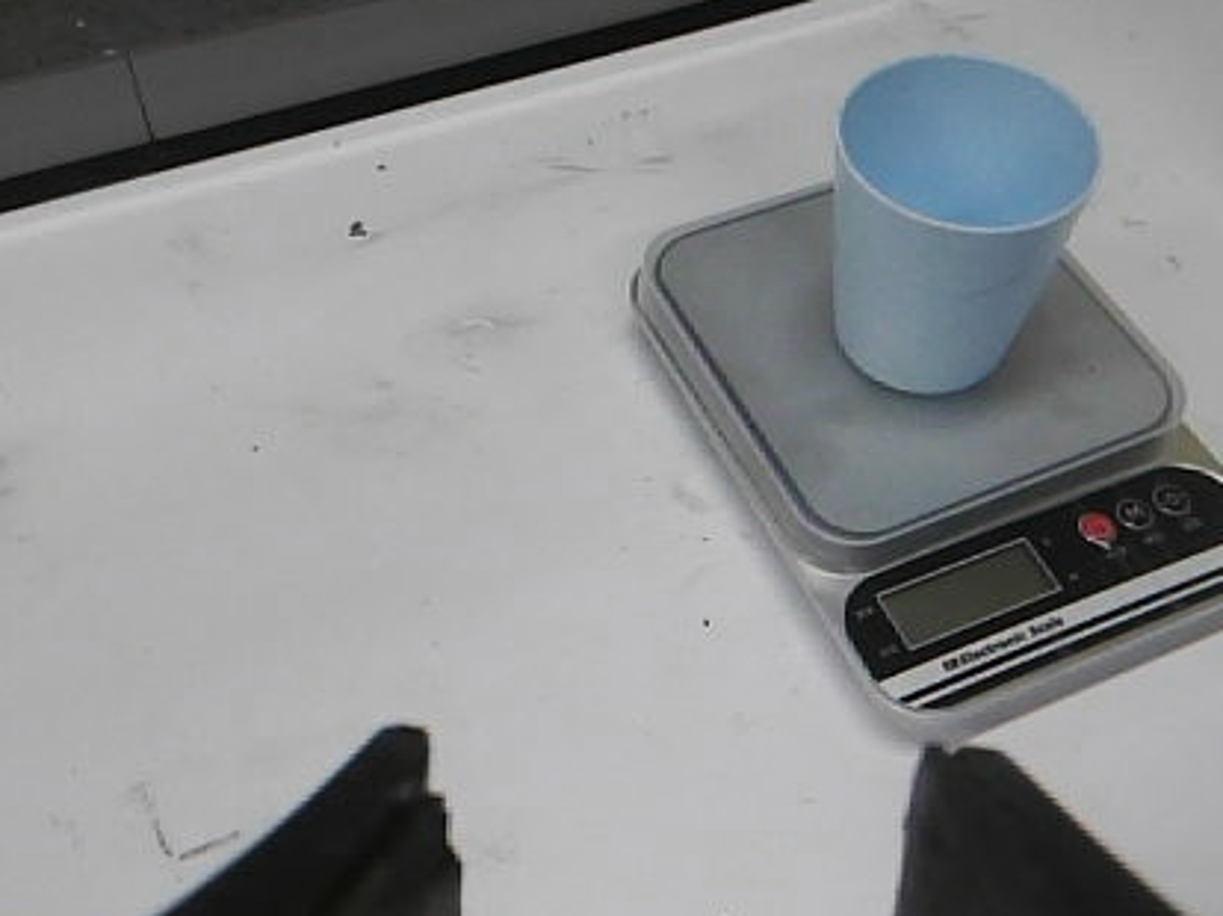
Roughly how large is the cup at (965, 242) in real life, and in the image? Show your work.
Actual size ≈ 9.9 cm
Edge pixels: (965, 57), (965, 388)
Size in the image = 388 − 57 = 331 px
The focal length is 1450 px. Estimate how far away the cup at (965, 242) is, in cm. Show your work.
Distance from the camera = focal length × actual size ÷ size in the image = 1450 × 9.9 ÷ 331 = 43.4 cm
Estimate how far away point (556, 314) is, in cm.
52.7
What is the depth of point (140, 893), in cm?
39.1
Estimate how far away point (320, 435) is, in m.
0.488
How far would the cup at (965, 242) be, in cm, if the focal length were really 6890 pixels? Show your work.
Distance from the camera = focal length × actual size ÷ size in the image = 6890 × 9.9 ÷ 331 = 206.1 cm
